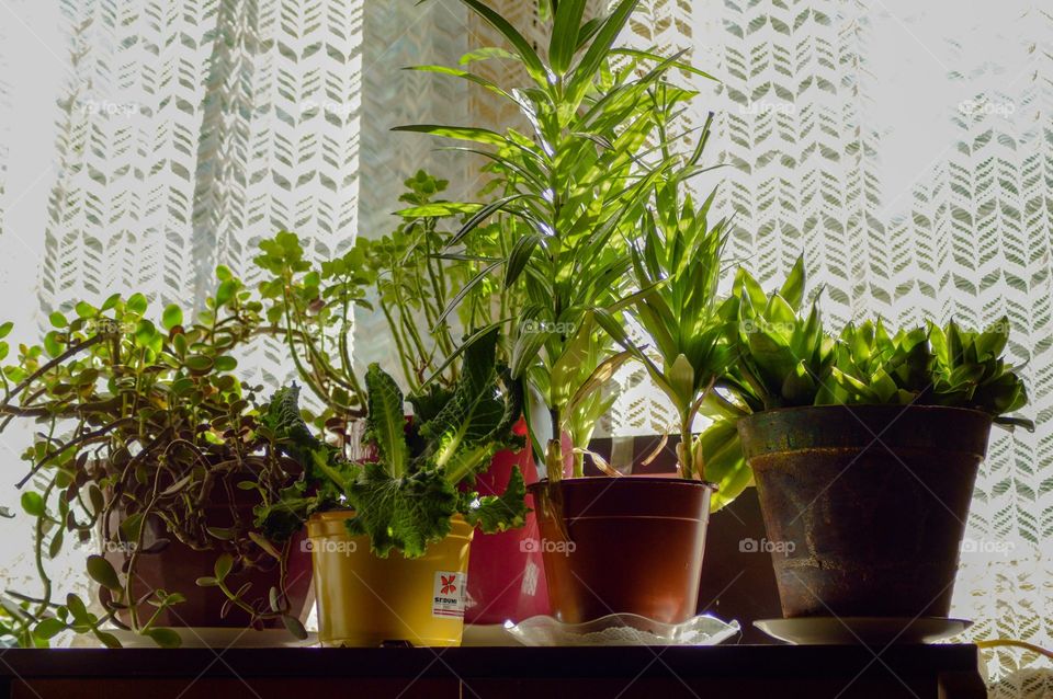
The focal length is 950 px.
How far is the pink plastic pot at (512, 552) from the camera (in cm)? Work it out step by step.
Edge pixels: (516, 423), (533, 616)
Real size ≈ 21.8 cm
Size in pixels = sqrt((533 - 516)^2 + (616 - 423)^2) = 194 px
Depth = focal length * real size / size in pixels = 950 * 21.8 / 194 = 106.8 cm
